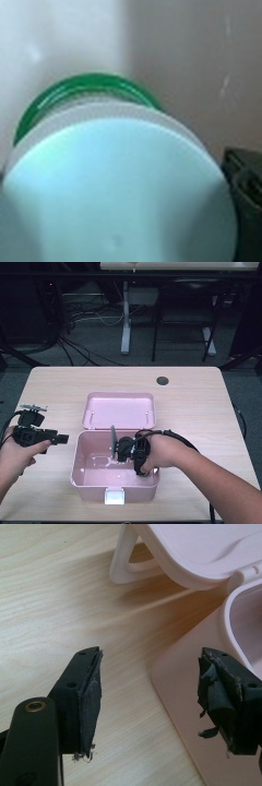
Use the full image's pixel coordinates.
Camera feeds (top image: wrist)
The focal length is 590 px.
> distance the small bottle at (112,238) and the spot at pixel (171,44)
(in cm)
8.0
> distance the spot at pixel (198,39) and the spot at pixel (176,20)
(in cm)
0.8
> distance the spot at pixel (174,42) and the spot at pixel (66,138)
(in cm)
7.9
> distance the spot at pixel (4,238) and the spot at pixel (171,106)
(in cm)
8.4
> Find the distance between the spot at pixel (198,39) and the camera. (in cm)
15.6
